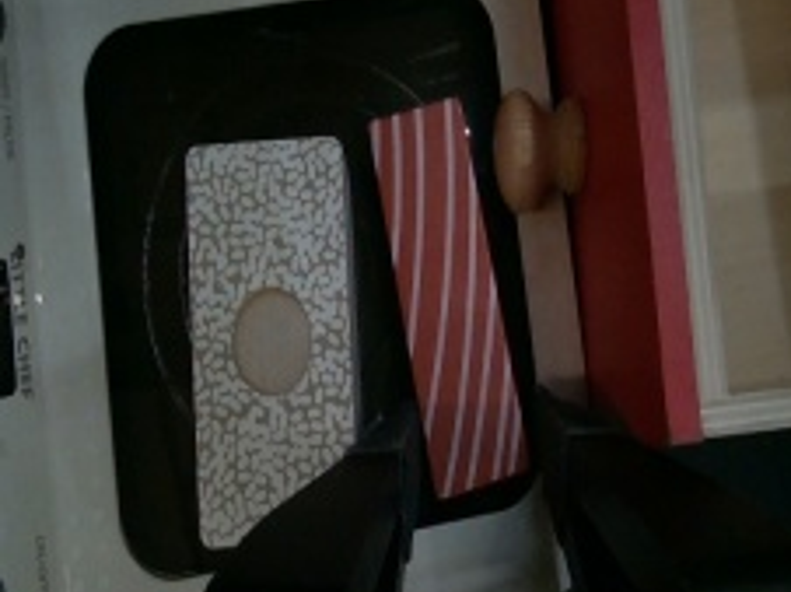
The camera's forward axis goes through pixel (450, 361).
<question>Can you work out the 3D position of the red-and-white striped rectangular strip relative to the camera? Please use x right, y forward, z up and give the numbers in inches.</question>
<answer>(0.1, 5.7, -0.2)</answer>
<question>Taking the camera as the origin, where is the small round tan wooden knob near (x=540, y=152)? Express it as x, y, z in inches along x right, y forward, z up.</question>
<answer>(0.9, 5.6, 1.6)</answer>
